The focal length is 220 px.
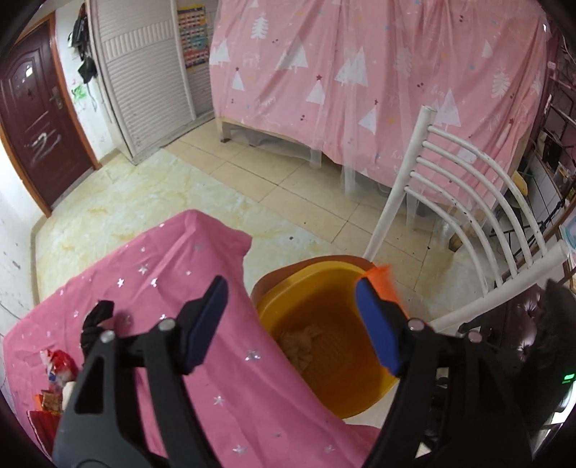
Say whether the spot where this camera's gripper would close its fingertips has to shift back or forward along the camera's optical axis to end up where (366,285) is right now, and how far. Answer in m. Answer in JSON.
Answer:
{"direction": "back", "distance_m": 0.026}

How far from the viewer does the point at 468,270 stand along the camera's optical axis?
3.331ft

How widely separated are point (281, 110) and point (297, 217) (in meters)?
0.680

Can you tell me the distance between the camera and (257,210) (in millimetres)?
1295

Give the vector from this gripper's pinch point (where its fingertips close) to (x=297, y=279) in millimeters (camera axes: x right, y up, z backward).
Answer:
(9, -46, -204)

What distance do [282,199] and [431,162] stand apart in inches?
41.41

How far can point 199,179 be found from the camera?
1.481 metres

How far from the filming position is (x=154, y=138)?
66.92 inches

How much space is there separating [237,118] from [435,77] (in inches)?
53.33

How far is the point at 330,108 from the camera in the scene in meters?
1.085

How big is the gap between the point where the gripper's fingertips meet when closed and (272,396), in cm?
10.7

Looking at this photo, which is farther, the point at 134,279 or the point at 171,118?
the point at 171,118

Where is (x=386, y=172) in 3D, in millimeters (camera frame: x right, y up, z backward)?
(510, 296, -1093)

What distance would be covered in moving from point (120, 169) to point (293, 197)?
1.747m

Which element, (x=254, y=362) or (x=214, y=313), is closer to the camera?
(x=214, y=313)

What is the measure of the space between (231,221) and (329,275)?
98.7 cm

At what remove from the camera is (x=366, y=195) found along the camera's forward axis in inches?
53.98

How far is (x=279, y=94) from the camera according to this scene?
1.194 meters

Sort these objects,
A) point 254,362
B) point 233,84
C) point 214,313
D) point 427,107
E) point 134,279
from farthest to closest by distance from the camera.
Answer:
point 233,84, point 427,107, point 134,279, point 254,362, point 214,313

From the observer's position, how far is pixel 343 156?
117.7cm

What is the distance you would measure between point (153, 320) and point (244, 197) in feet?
4.013

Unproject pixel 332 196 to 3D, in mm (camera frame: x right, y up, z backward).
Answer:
(259, 194, -1368)

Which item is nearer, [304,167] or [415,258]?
[415,258]

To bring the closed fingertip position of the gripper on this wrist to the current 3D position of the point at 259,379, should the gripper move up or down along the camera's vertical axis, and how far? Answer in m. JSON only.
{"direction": "down", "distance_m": 0.094}

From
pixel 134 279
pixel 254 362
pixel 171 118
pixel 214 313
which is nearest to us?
pixel 214 313

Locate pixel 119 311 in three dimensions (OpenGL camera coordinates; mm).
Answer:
(-192, -95, -179)

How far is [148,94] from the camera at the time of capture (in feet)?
4.533
